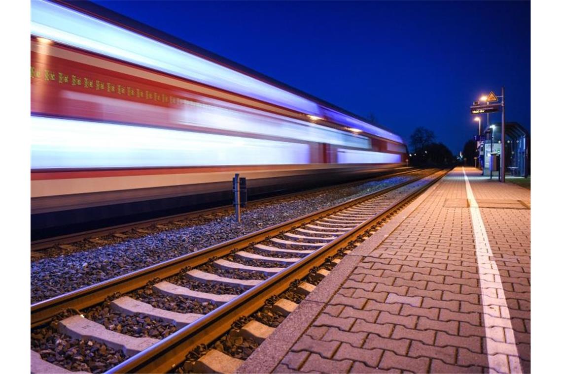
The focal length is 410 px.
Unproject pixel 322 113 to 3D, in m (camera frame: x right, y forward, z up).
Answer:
(1.58, 15.69, 2.83)

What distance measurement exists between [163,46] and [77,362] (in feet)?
21.1

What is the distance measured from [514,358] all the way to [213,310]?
7.72 ft

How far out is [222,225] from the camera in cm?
839

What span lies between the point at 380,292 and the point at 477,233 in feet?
13.5

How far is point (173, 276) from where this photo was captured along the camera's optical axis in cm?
477

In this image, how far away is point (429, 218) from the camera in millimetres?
9258

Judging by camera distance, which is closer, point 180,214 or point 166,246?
point 166,246

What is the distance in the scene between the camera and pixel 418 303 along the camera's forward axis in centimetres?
380

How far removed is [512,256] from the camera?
5543mm

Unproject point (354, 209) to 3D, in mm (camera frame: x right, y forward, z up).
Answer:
(1974, 11023, -618)

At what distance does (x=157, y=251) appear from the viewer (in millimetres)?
6078

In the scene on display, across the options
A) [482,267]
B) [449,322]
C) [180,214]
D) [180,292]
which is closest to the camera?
[449,322]

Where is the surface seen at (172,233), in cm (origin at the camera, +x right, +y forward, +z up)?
(-199, 748, -84)

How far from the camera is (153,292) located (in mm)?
4301

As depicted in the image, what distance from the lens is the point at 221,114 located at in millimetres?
9461

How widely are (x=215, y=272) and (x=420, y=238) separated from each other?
360 centimetres

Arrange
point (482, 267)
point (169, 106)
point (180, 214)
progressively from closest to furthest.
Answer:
point (482, 267)
point (169, 106)
point (180, 214)

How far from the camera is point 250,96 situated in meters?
10.6

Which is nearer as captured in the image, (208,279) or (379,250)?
(208,279)

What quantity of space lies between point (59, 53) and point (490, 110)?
2177 cm

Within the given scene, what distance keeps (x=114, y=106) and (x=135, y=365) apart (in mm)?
5295

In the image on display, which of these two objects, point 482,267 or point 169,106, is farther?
point 169,106
